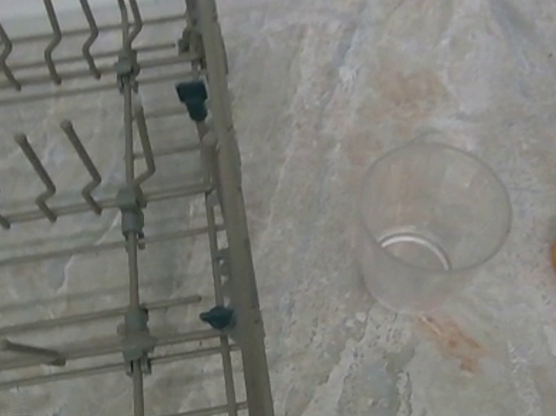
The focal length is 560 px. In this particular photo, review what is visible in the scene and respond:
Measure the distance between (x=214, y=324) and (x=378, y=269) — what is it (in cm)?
10.9

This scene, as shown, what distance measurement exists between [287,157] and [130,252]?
5.12 inches

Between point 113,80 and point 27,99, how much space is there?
6.0 centimetres

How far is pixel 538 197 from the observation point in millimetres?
354

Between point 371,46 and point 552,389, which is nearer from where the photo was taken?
point 552,389

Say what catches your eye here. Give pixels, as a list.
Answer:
- clear tumbler (434, 227)

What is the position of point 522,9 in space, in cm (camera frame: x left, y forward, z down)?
(-19.6, 44.7, -15.9)

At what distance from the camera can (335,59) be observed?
425 millimetres

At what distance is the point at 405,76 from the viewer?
414 mm

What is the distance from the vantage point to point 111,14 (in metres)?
0.47

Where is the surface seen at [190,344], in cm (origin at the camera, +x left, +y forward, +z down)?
(4.9, 31.3, 7.7)

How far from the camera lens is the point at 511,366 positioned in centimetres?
29.7

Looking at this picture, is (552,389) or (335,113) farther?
(335,113)

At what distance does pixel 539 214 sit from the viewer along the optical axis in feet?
1.14

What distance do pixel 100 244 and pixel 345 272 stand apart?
0.498 feet

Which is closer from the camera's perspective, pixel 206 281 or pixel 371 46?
pixel 206 281

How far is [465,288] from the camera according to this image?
0.32 meters

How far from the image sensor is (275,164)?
1.230 feet
